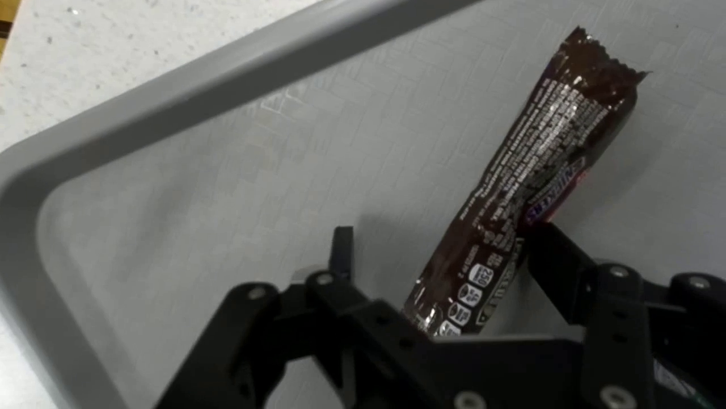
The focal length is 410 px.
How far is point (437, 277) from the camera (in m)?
0.16
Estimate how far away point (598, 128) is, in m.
0.14
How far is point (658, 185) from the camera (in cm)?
16.5
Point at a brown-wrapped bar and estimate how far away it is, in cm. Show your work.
Pixel: (581, 103)
Endpoints: (486, 168), (553, 212)
Apparent size = √((553 - 486)² + (212 - 168)²) = 80 px
Physical size ≈ 2.8 cm
Depth = focal length · physical size / apparent size = 410 · 2.8 / 80 = 14.3 cm
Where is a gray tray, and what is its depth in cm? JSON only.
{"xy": [152, 217], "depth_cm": 19.3}
